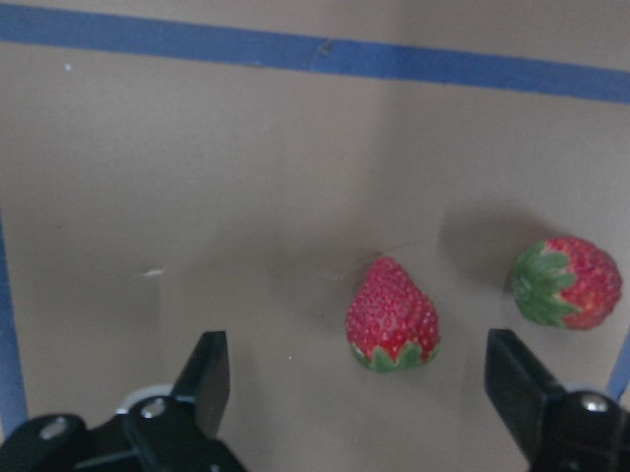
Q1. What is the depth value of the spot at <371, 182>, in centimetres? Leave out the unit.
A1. 15.0

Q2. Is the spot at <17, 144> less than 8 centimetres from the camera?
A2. No

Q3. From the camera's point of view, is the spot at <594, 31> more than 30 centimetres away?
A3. No

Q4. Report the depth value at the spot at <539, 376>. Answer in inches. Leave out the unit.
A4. 4.6

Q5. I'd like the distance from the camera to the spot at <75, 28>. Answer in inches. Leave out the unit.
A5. 5.0

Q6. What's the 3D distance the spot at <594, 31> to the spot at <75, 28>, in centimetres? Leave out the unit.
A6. 15.3

